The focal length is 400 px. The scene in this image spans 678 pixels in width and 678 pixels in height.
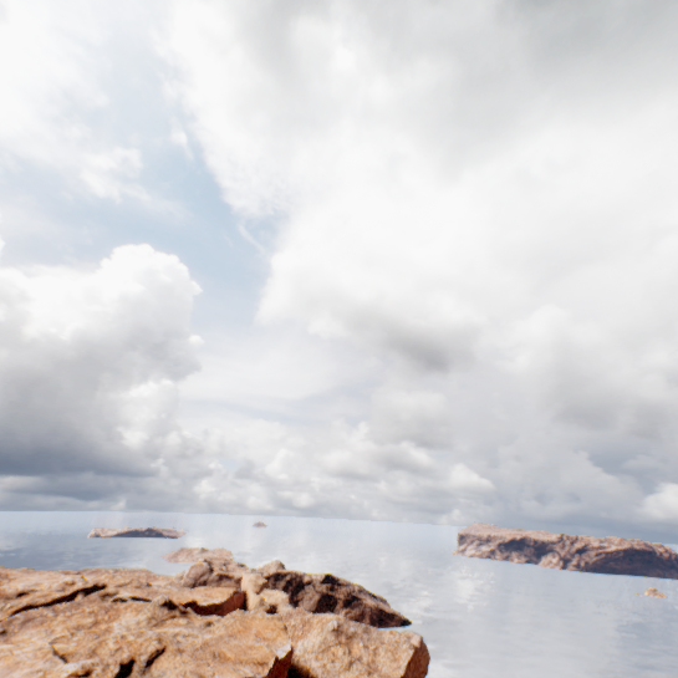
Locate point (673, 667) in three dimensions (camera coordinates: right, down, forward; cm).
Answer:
(6364, 6374, 7447)

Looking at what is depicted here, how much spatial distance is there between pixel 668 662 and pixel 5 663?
4346 inches

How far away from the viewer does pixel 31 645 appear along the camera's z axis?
38.6 m

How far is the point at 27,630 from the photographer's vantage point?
4432cm

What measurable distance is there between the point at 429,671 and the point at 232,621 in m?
39.7

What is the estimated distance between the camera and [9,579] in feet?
222

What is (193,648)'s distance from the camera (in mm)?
41337

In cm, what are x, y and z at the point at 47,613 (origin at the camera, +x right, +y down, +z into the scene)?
(-3832, 3664, 4852)

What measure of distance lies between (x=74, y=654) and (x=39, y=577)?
44.2 metres

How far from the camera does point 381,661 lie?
54.7 metres

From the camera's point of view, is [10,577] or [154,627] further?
[10,577]

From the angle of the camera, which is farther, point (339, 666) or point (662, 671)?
point (662, 671)

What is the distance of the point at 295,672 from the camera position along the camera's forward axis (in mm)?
53167

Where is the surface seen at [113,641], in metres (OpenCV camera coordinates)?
(-23.56, 31.94, 38.59)

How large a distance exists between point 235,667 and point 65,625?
27071 mm

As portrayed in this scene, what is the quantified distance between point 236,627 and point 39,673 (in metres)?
21.0

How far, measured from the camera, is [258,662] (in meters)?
39.7

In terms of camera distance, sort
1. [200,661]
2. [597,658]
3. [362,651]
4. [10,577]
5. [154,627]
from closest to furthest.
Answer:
[200,661] → [154,627] → [362,651] → [10,577] → [597,658]

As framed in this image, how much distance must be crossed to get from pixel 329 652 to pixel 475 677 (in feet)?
89.8

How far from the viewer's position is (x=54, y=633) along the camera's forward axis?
44581mm

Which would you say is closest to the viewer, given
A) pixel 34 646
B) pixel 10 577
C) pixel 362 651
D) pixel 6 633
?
pixel 34 646

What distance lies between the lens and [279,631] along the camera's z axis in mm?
47475

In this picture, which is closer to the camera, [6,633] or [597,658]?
[6,633]
